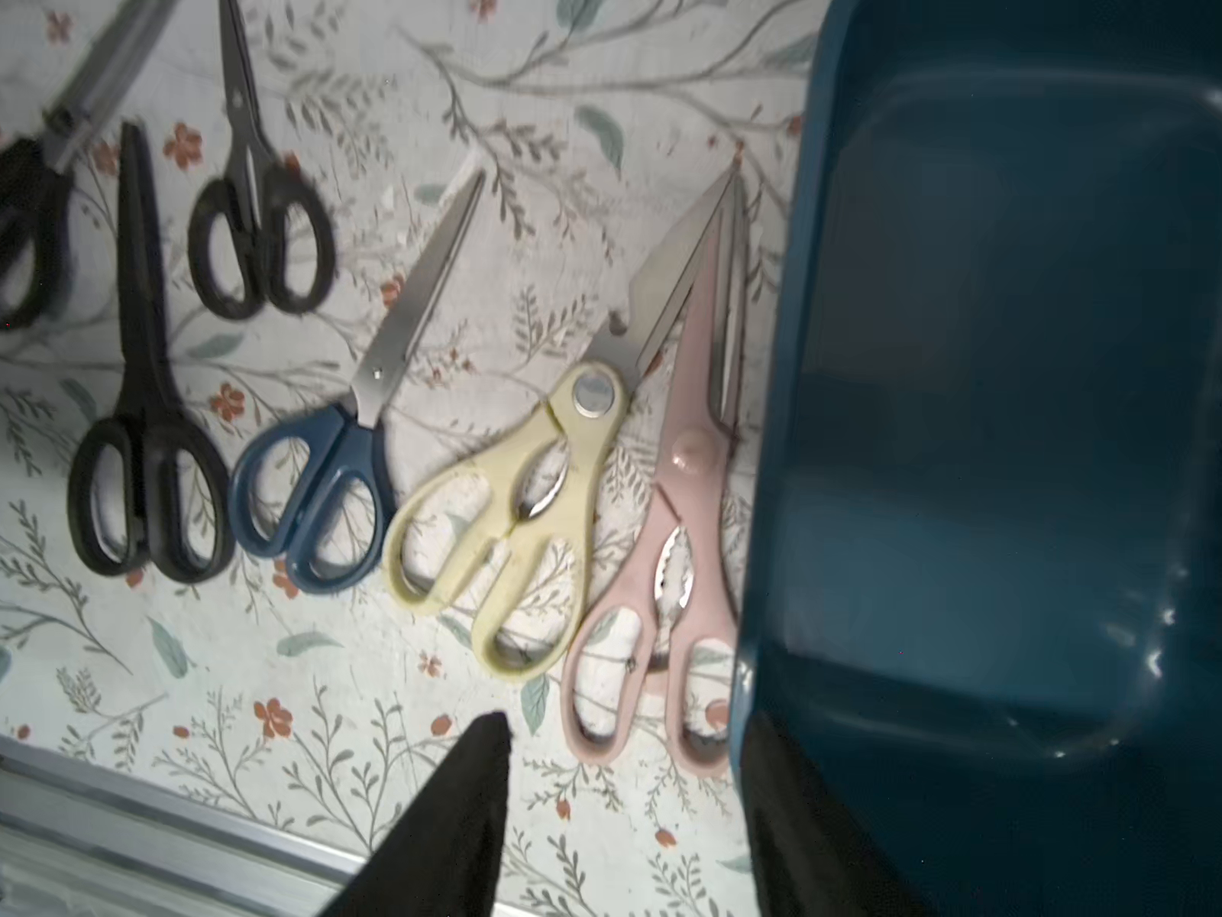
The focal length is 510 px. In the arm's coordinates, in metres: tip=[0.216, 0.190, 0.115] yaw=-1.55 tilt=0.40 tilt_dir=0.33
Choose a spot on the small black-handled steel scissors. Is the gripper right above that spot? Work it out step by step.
Small black-handled steel scissors: at (24, 221)
Spot straight below the gripper: (669, 564)
Error right in the picture ≈ -0.270 m
Error up in the picture ≈ 0.128 m
Picture right, in the arm's axes = (cos(yaw), sin(yaw)) = (cos(-1.55), sin(-1.55)) = (0.021, -1.000)
Picture up, in the arm's axes = (-sin(yaw), cos(yaw)) = (1.000, 0.021)
Move = error right × picture right + error up × picture up = -0.270 × (0.021, -1.000) + 0.128 × (1.000, 0.021) = (0.122, 0.273) m
Goal = tip + move = (0.216, 0.190) + (0.122, 0.273) = (0.338, 0.463) m
Length of the move = √(0.122² + 0.273²) = 0.299 m
Lined up (within 0.02 m)? 0.299 ≥ 0.02, so no
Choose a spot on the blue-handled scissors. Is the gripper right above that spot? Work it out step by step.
Blue-handled scissors: at (340, 431)
Spot straight below the gripper: (669, 564)
Error right in the picture ≈ -0.132 m
Error up in the picture ≈ 0.047 m
Picture right, in the arm's axes = (cos(yaw), sin(yaw)) = (cos(-1.55), sin(-1.55)) = (0.021, -1.000)
Picture up, in the arm's axes = (-sin(yaw), cos(yaw)) = (1.000, 0.021)
Move = error right × picture right + error up × picture up = -0.132 × (0.021, -1.000) + 0.047 × (1.000, 0.021) = (0.044, 0.133) m
Goal = tip + move = (0.216, 0.190) + (0.044, 0.133) = (0.260, 0.323) m
Length of the move = √(0.044² + 0.133²) = 0.140 m
Lined up (within 0.02 m)? 0.140 ≥ 0.02, so no
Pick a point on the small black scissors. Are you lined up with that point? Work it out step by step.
Small black scissors: at (151, 431)
Spot straight below the gripper: (669, 564)
Error right in the picture ≈ -0.222 m
Error up in the picture ≈ 0.046 m
Picture right, in the arm's axes = (cos(yaw), sin(yaw)) = (cos(-1.55), sin(-1.55)) = (0.021, -1.000)
Picture up, in the arm's axes = (-sin(yaw), cos(yaw)) = (1.000, 0.021)
Move = error right × picture right + error up × picture up = -0.222 × (0.021, -1.000) + 0.046 × (1.000, 0.021) = (0.041, 0.223) m
Goal = tip + move = (0.216, 0.190) + (0.041, 0.223) = (0.257, 0.413) m
Length of the move = √(0.041² + 0.223²) = 0.227 m
Lined up (within 0.02 m)? 0.227 ≥ 0.02, so no
